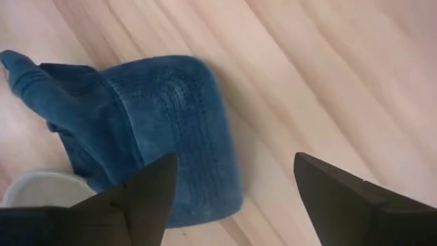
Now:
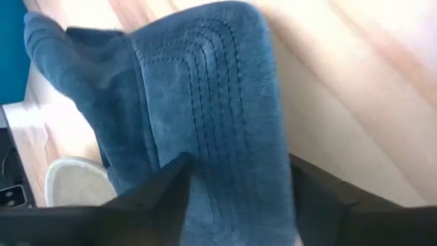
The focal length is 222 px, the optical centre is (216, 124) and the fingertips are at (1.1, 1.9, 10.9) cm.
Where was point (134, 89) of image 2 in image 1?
[119, 118]
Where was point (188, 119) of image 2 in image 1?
[169, 138]
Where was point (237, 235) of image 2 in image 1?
[208, 205]
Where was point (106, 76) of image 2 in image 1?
[95, 110]
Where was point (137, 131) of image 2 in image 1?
[126, 148]
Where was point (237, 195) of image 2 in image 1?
[207, 179]
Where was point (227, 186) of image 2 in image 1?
[200, 176]
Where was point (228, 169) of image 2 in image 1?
[200, 165]
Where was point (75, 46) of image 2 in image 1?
[61, 85]
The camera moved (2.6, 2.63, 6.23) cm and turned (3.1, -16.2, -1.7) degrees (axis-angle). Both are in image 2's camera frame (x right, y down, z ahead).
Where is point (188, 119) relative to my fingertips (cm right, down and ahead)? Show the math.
In image 1: (169, 138)
Lens distortion: small
Corrected for the turn = (169, 138) rotated by (-3.1, 16.2, 1.7) degrees = (232, 149)
Shift in x = 232 − 188 = 44 px
Pixels from centre = 232 − 216 = 16 px
Depth = (focal length × move right − pixels from centre × move ahead) ÷ shift = (222 × 2.6 − 16 × 6.23) ÷ 44 = (577.2 − 99.68) ÷ 44 = 477.52 ÷ 44 = 10.9 cm
Right of the camera = (x − centre x) × depth ÷ focal length = (188 − 216) × 10.9 ÷ 222 = -1.4 cm
Down from the camera = (y − centre y) × depth ÷ focal length = (119 − 124) × 10.9 ÷ 222 = -0.2 cm
From the fingertips = (right, down, depth) − fingertips = (-1.4, -0.2, 10.9) − (1.1, 1.9, 10.9) = (-2.5, -2.1, 0.0) cm
Between the fingers? no
